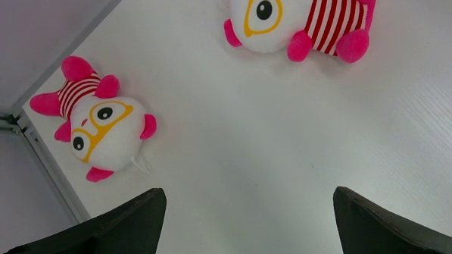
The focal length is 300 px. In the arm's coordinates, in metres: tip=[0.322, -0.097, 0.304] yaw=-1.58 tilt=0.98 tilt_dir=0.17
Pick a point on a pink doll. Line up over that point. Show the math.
Pink doll: pixel (280, 12)
Where the gripper would land: (303, 187)
Error right in the picture ≈ -0.014 m
Error up in the picture ≈ 0.216 m
Picture right, in the arm's axes = (cos(yaw), sin(yaw)) = (cos(-1.58), sin(-1.58)) = (-0.009, -1.000)
Picture up, in the arm's axes = (-sin(yaw), cos(yaw)) = (1.000, -0.009)
Move = error right * picture right + error up * picture up = -0.014 * (-0.009, -1.000) + 0.216 * (1.000, -0.009) = (0.216, 0.012) m
Target = tip + move = (0.322, -0.097) + (0.216, 0.012) = (0.538, -0.085) m
Distance to move = sqrt(0.216^2 + 0.012^2) = 0.216 m
Already lined up (within 0.02 m)? 0.216 >= 0.02, so no
